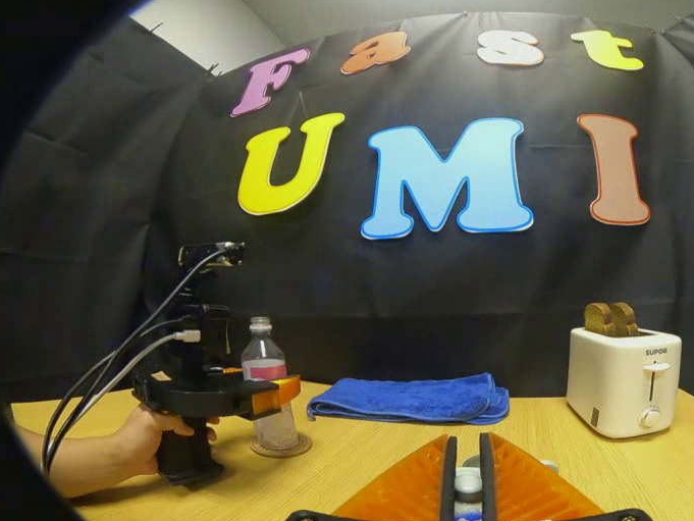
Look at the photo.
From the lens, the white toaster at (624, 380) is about 265 mm away.
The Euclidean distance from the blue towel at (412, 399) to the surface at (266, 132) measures 857 mm.
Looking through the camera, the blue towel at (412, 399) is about 516 mm away.
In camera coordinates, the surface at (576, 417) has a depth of 373 mm.
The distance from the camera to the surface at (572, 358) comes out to 436 mm.
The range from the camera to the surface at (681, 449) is 171 mm.
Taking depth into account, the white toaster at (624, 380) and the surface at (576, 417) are 168 mm apart.
